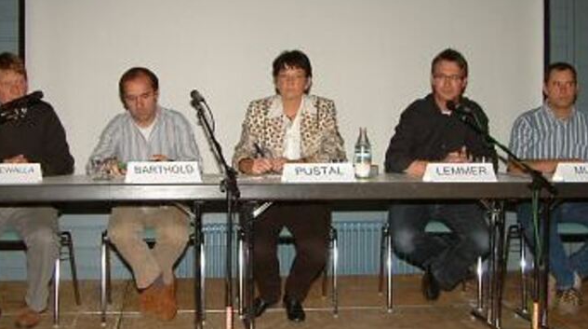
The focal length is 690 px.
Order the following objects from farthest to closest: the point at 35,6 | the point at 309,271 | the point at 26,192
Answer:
the point at 35,6 > the point at 309,271 > the point at 26,192

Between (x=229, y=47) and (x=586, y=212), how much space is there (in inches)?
90.2

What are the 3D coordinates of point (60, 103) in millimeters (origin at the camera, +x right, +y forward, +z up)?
(-1445, 4231, 373)

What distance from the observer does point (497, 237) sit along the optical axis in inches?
129

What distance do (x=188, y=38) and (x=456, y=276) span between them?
216cm

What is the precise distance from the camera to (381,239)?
422 cm

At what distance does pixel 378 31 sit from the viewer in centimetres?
440

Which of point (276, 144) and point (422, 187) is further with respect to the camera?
point (276, 144)

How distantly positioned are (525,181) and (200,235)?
138cm

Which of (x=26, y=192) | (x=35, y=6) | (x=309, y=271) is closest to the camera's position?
(x=26, y=192)

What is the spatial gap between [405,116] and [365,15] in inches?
37.8

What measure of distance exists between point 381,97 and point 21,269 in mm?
2552

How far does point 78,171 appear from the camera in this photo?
428 cm

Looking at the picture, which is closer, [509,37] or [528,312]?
[528,312]

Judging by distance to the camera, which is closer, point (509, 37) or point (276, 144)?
point (276, 144)

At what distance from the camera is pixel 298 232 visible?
11.1ft

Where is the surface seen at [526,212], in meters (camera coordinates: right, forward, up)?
(1.22, 3.59, -0.25)

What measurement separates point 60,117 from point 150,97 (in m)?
1.06

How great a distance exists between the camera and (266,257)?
3.38 m

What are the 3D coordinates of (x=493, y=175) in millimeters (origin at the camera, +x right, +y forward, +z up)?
(819, 2812, -46)

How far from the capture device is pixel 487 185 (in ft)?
9.04

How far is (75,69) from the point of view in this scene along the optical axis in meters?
4.22

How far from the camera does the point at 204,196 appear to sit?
2.64 meters
